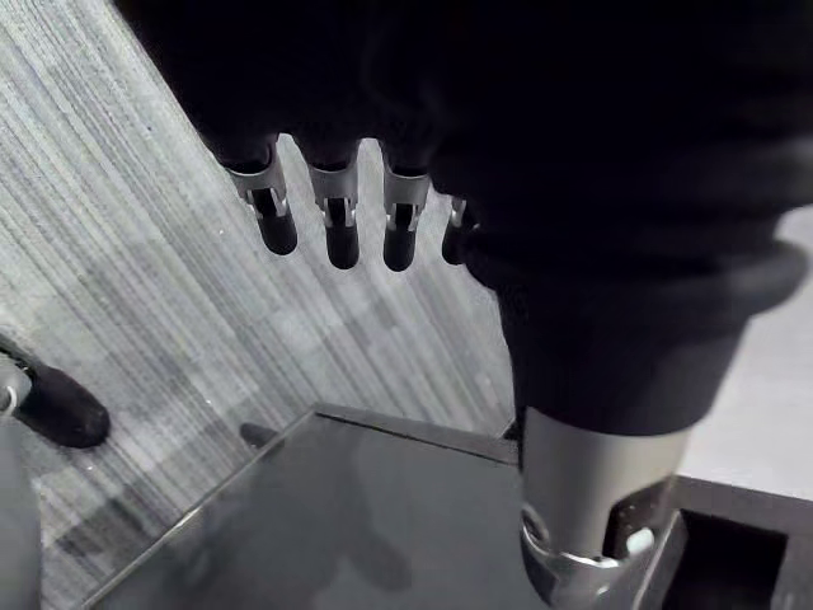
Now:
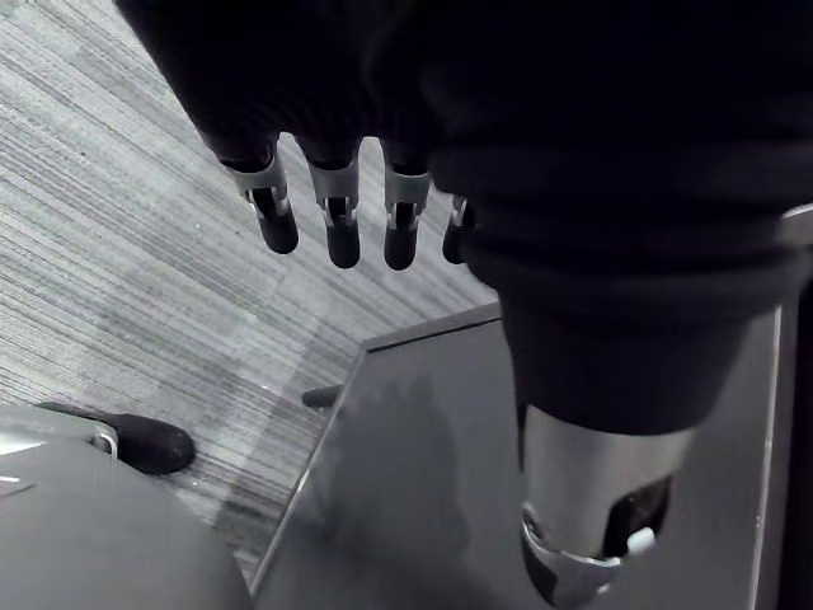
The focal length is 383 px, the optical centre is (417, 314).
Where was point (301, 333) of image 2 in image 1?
[270, 365]
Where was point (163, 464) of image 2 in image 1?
[68, 435]
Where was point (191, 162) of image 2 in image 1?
hidden
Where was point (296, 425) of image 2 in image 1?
[222, 450]
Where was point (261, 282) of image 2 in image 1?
[254, 304]
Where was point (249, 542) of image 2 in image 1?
[114, 551]
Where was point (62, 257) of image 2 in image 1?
[81, 204]
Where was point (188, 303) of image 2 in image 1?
[176, 291]
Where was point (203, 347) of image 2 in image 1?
[169, 338]
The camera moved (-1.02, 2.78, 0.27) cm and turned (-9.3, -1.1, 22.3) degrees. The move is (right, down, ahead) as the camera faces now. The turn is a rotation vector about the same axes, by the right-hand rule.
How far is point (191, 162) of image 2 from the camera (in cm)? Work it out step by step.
Same point in image 1: hidden, so can't triangulate
Estimated depth ≈ 58.0 cm
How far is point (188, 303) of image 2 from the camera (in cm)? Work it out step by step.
Same point in image 1: (176, 291)
Lens distortion: small
With the camera's turn undone = (176, 291) rotated by (9.3, 1.1, -22.3) degrees = (183, 322)
Shift in y = 322 - 303 = 19 px
Pixels from centre = 322 - 314 = 8 px
Depth = (focal length × move down - pixels from centre × move ahead) / shift = (383 × 2.78 - 8 × 0.27) / 19 = (1064.74 - 2.16) / 19 = 1062.58 / 19 = 55.9 cm
